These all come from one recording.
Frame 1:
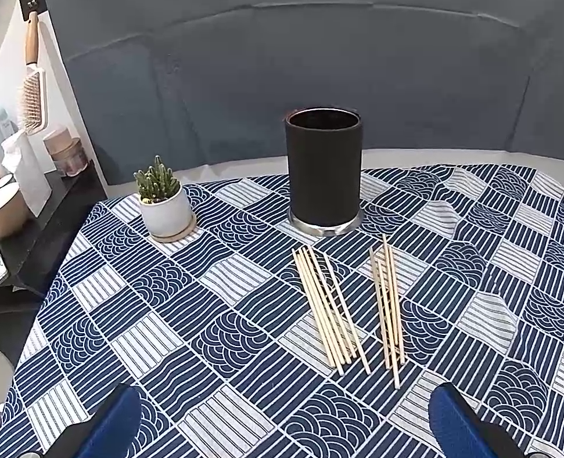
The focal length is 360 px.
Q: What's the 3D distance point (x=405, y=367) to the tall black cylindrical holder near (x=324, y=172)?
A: ~26.5 centimeters
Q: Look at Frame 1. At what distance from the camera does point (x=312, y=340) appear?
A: ~38.0 centimeters
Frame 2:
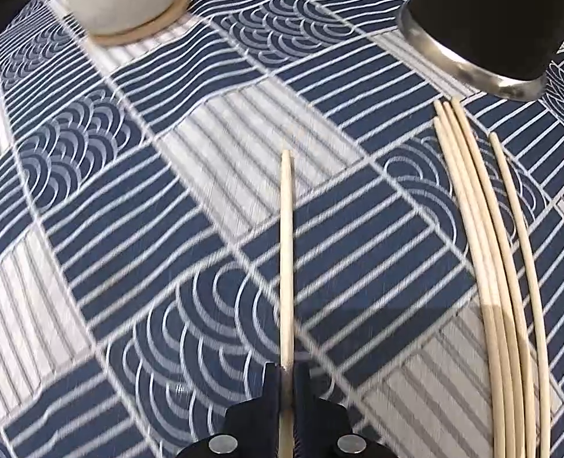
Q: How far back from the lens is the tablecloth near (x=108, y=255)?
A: ~14.3 centimeters
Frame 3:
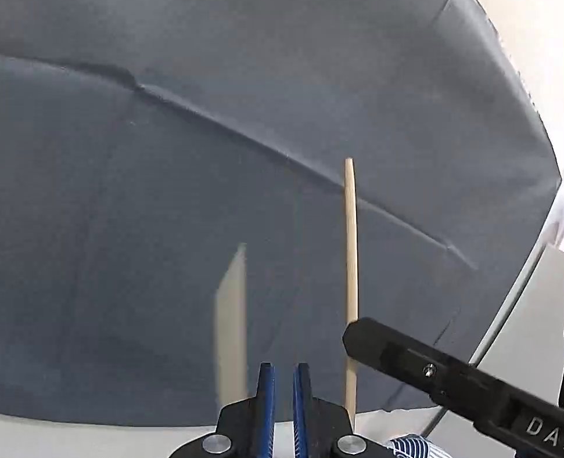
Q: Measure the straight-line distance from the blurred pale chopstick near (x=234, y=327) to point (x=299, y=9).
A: ~28.4 centimeters
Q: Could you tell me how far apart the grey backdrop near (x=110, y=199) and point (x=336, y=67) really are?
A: ~20.5 centimeters
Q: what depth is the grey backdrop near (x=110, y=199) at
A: ~22.8 centimeters
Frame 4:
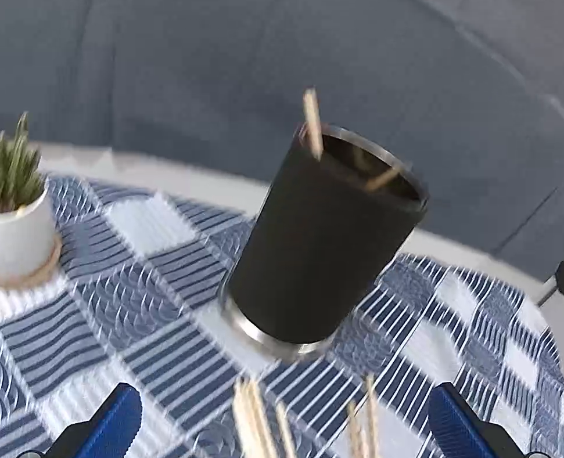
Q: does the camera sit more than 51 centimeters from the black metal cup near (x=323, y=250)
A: no
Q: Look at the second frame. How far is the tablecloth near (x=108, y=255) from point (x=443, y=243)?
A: ~14.5 centimeters
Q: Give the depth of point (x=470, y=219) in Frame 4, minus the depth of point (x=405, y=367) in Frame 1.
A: 20.9 centimeters
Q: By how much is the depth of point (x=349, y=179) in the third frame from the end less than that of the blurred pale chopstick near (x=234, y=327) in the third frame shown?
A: 16.8 centimeters
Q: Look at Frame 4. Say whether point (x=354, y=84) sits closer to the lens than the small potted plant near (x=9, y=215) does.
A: no
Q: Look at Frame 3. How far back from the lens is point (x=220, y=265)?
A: ~29.2 centimeters
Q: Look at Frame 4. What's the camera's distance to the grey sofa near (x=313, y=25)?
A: ~34.8 centimeters
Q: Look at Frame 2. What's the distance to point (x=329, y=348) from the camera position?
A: ~12.6 centimeters
